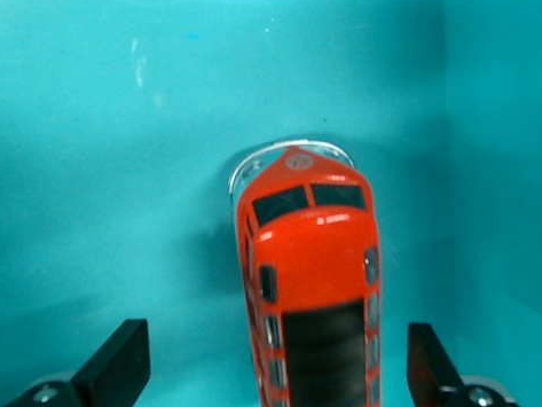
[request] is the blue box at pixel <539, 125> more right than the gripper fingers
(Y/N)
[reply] Y
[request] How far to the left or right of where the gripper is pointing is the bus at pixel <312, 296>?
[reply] 0.011m to the right
